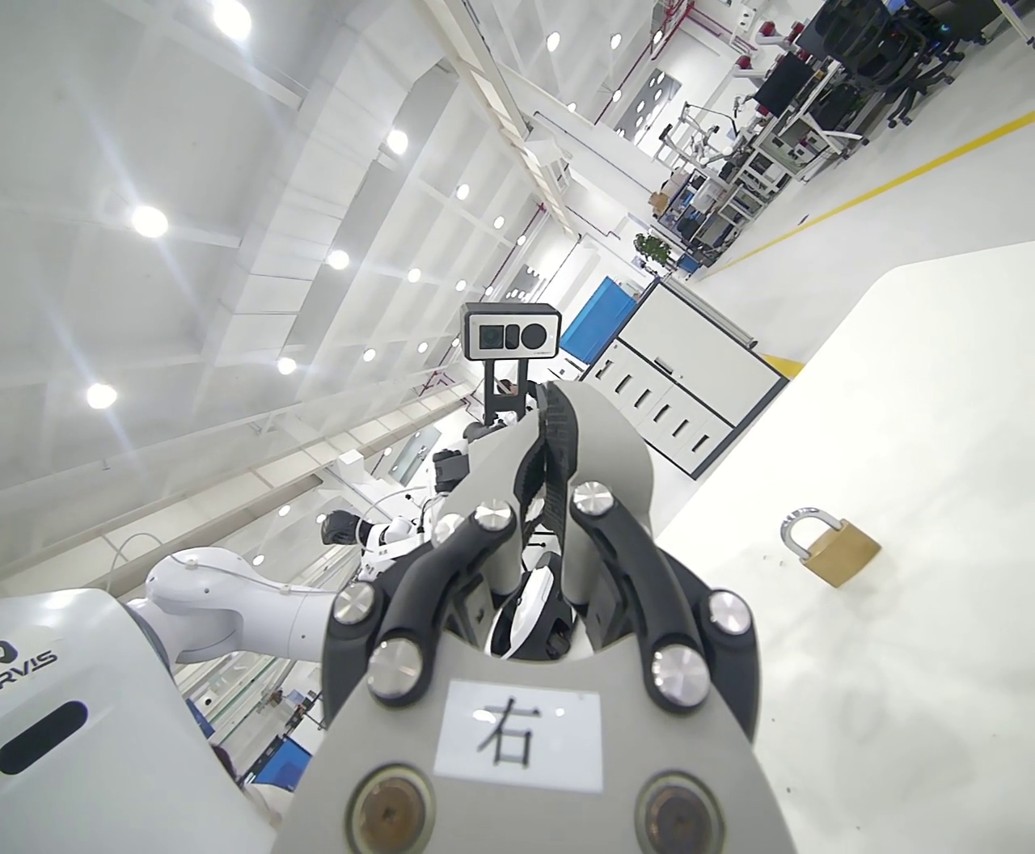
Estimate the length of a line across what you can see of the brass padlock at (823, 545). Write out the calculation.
Real size ≈ 4.3 cm
Edge pixels: (807, 567), (843, 519)
Apparent size = sqrt((843 - 807)^2 + (567 - 519)^2) = 60 px
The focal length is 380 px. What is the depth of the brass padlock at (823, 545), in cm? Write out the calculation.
Distance from the camera = focal length * real size / apparent size = 380 * 4.3 / 60 = 27.2 cm
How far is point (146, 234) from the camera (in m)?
2.385
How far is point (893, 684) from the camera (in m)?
0.194
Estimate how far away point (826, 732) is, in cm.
20.9
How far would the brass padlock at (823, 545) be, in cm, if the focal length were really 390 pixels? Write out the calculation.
Distance from the camera = focal length * real size / apparent size = 390 * 4.3 / 60 = 27.9 cm
